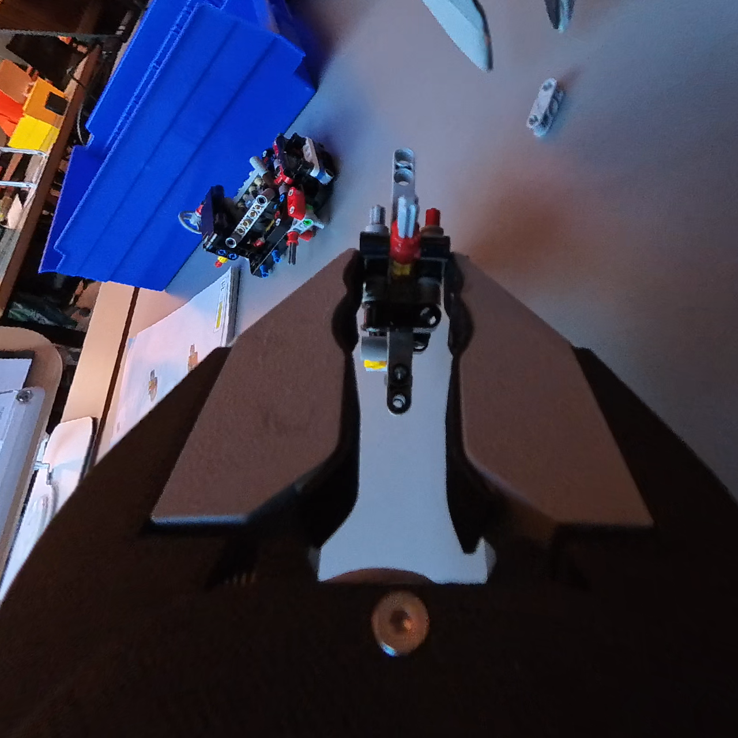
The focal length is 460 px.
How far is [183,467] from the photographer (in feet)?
0.25

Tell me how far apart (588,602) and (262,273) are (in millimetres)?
311

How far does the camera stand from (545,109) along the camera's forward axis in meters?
0.18

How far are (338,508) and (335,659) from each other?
27 mm

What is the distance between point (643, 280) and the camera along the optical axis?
14.7cm

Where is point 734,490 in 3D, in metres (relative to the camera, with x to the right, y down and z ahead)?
(0.098, 0.032, 0.123)

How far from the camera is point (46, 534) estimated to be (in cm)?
7.0

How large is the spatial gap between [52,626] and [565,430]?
2.84 inches

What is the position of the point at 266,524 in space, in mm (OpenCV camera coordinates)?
(-14, 21, 69)

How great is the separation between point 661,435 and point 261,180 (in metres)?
0.31

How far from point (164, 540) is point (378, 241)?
0.272 ft

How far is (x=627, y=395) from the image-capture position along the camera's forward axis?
0.08 metres

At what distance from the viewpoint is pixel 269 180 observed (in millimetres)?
311

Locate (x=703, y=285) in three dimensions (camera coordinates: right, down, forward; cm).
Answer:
(10.4, -2.7, 13.4)

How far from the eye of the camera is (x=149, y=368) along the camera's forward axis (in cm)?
44.6

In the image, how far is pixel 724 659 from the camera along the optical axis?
53 mm

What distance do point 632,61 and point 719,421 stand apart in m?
0.14

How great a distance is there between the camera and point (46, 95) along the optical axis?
1932 millimetres
